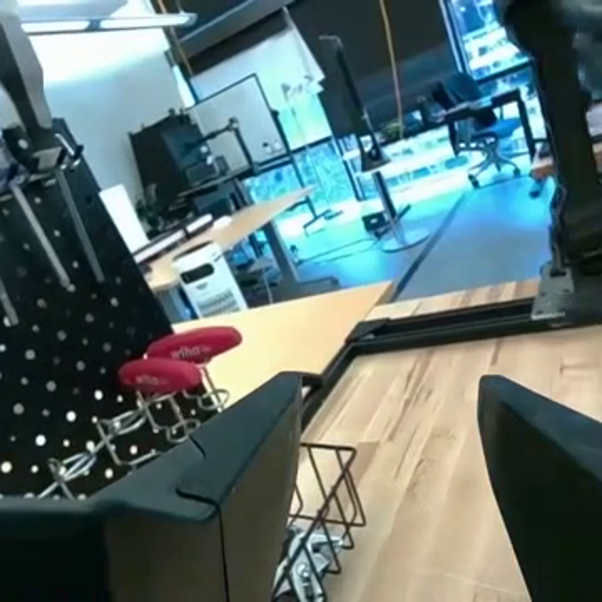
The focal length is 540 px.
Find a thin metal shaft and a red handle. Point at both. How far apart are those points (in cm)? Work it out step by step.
Thin metal shaft: pixel (61, 176), depth: about 38.0 cm
Red handle: pixel (194, 345), depth: about 41.4 cm
Gap across the image: about 14.9 cm
Depth gap = 41.4 - 38.0 = 3.4 cm
Total distance = sqrt(gap across the image^2 + depth gap^2) = sqrt(14.9^2 + 3.4^2) = 15.3 cm
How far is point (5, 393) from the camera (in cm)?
34.4
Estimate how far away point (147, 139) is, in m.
4.221
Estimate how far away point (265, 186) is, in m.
4.486
